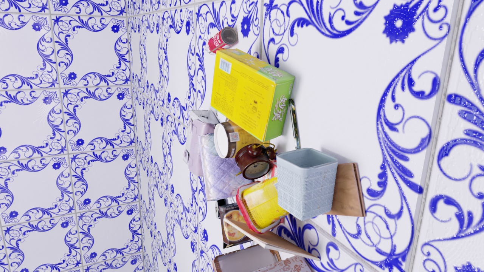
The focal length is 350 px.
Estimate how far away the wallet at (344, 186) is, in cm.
66.9
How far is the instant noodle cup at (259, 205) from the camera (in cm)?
78.3
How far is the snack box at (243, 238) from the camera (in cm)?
97.4
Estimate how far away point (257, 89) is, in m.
0.807
